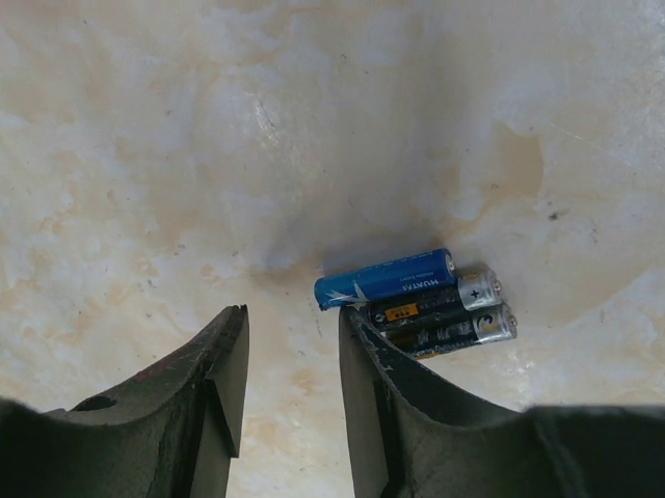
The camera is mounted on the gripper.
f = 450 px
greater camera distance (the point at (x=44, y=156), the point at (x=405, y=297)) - The point at (x=44, y=156).
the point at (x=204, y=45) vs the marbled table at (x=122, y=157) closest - The point at (x=204, y=45).
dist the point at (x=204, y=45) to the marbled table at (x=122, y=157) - 5.2cm.
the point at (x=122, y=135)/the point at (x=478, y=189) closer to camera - The point at (x=478, y=189).
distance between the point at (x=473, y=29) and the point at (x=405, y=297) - 7.1cm.
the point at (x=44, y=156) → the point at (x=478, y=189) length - 15.2cm.
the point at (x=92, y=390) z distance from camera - 23.8cm.
